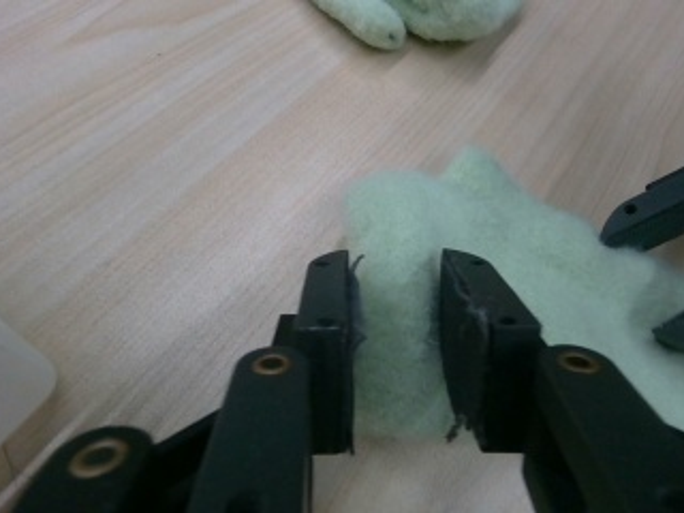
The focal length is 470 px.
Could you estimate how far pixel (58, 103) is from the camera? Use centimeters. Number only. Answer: 14.6
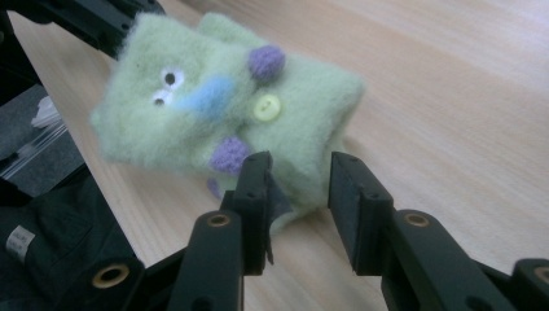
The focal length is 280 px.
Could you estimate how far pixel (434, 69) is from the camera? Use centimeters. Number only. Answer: 14.8
